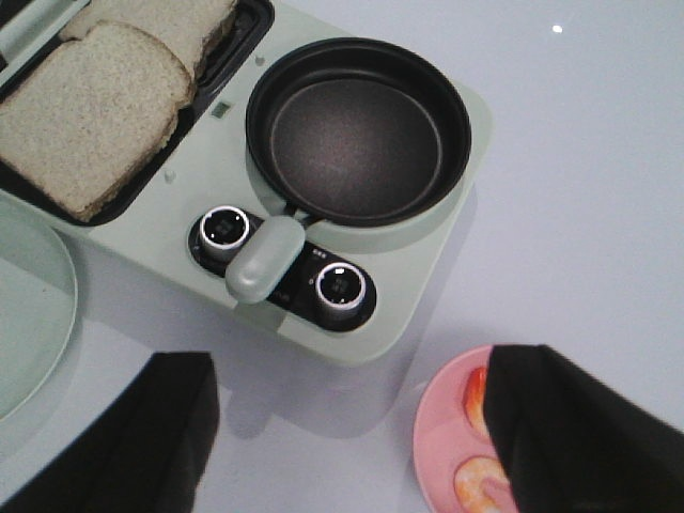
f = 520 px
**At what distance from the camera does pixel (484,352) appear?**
34.0 centimetres.

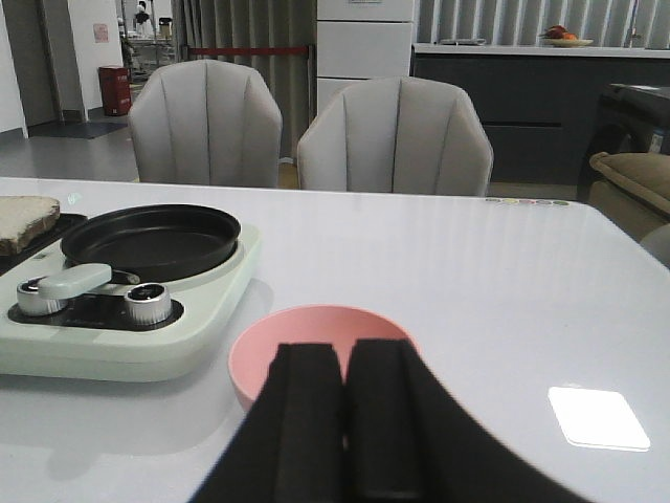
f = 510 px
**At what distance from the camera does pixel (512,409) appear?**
39.6 centimetres.

